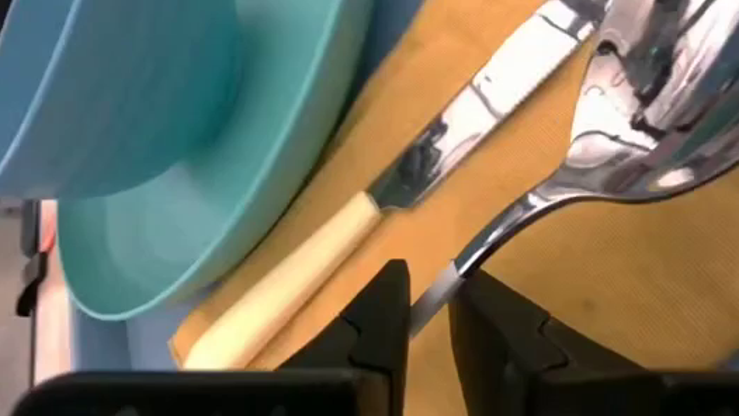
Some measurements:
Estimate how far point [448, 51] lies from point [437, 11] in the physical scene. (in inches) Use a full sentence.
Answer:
The 3D distance between point [437, 11] and point [448, 51] comes to 0.7 inches.
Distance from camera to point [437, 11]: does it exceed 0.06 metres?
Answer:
yep
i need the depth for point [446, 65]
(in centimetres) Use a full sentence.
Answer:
The z-distance from the camera to point [446, 65] is 13.7 centimetres.
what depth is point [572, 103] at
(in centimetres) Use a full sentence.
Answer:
In camera coordinates, point [572, 103] has a depth of 10.6 centimetres.
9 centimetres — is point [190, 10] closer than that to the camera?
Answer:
nope
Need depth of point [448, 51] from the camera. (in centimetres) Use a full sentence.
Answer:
Measured from the camera, point [448, 51] is 13.7 centimetres away.
